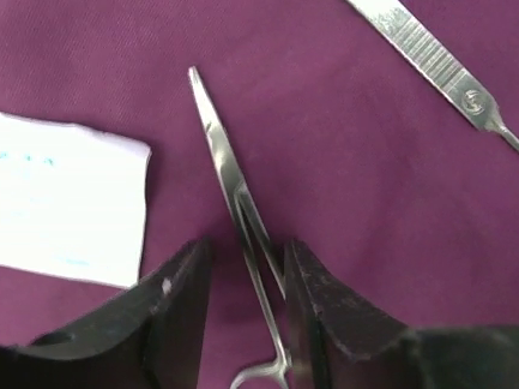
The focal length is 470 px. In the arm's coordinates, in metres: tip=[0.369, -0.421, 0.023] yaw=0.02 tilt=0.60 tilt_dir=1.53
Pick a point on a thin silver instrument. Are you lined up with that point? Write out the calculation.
Thin silver instrument: pixel (432, 60)
Spot straight below the gripper: (245, 247)
Error right in the image ≈ 0.051 m
Error up in the image ≈ 0.057 m
Image right, in the arm's axes = (cos(yaw), sin(yaw)) = (cos(0.02), sin(0.02)) = (1.000, 0.020)
Image up, in the arm's axes = (-sin(yaw), cos(yaw)) = (-0.020, 1.000)
Move = error right * image right + error up * image up = 0.051 * (1.000, 0.020) + 0.057 * (-0.020, 1.000) = (0.050, 0.058) m
New position = tip + move = (0.369, -0.421) + (0.050, 0.058) = (0.419, -0.363) m
Length of the move = sqrt(0.050^2 + 0.058^2) = 0.077 m
Lined up (within 0.02 m)? 0.077 >= 0.02, so no
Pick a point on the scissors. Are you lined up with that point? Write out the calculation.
Scissors: pixel (242, 208)
Spot straight below the gripper: (245, 247)
Error right in the image ≈ -0.001 m
Error up in the image ≈ 0.015 m
Image right, in the arm's axes = (cos(yaw), sin(yaw)) = (cos(0.02), sin(0.02)) = (1.000, 0.020)
Image up, in the arm's axes = (-sin(yaw), cos(yaw)) = (-0.020, 1.000)
Move = error right * image right + error up * image up = -0.001 * (1.000, 0.020) + 0.015 * (-0.020, 1.000) = (-0.001, 0.015) m
New position = tip + move = (0.369, -0.421) + (-0.001, 0.015) = (0.368, -0.406) m
Length of the move = sqrt((-0.001)^2 + 0.015^2) = 0.015 m
Lined up (within 0.02 m)? 0.015 < 0.02, so yes
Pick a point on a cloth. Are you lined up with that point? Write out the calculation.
Cloth: pixel (59, 10)
Spot straight below the gripper: (245, 247)
Error right in the image ≈ -0.046 m
Error up in the image ≈ 0.071 m
Image right, in the arm's axes = (cos(yaw), sin(yaw)) = (cos(0.02), sin(0.02)) = (1.000, 0.020)
Image up, in the arm's axes = (-sin(yaw), cos(yaw)) = (-0.020, 1.000)
Move = error right * image right + error up * image up = -0.046 * (1.000, 0.020) + 0.071 * (-0.020, 1.000) = (-0.047, 0.070) m
New position = tip + move = (0.369, -0.421) + (-0.047, 0.070) = (0.322, -0.351) m
Length of the move = sqrt((-0.047)^2 + 0.070^2) = 0.084 m
Lined up (within 0.02 m)? 0.084 >= 0.02, so no
